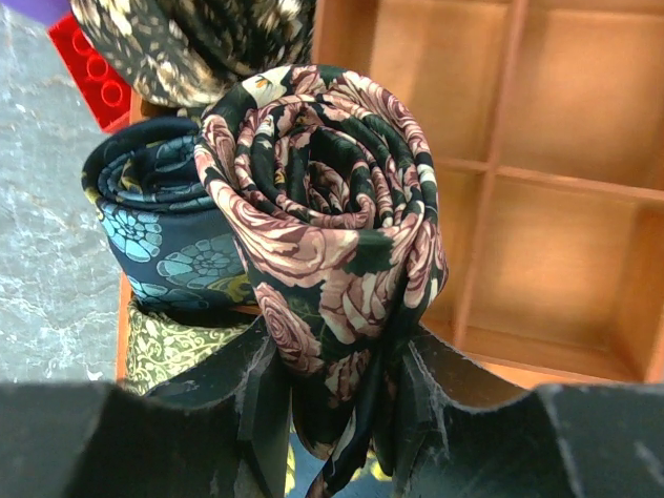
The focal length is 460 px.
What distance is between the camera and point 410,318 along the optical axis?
0.320 ft

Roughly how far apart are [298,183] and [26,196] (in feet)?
0.885

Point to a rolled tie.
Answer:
(320, 195)

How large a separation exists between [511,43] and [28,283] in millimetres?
322

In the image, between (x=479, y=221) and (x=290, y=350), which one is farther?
(x=479, y=221)

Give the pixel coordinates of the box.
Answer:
[588,249]

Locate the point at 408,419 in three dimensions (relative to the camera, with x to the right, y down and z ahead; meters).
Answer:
(0.013, 0.028, 0.075)

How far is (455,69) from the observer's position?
0.232 metres

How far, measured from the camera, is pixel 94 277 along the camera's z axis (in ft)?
0.973

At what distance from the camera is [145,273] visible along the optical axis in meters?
0.197

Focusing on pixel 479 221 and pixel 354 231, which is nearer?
pixel 354 231

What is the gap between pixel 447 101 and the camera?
9.22 inches

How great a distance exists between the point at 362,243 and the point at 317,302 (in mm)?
15

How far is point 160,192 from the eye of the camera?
18.1 centimetres

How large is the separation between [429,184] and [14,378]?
13.68 inches

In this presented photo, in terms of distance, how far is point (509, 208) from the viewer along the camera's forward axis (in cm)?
23.6

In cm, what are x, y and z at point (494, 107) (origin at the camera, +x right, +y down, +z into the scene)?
(7.6, -6.6, 21.0)

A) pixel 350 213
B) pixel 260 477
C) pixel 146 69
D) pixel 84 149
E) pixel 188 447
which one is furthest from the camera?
pixel 84 149

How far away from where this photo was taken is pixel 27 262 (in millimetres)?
305
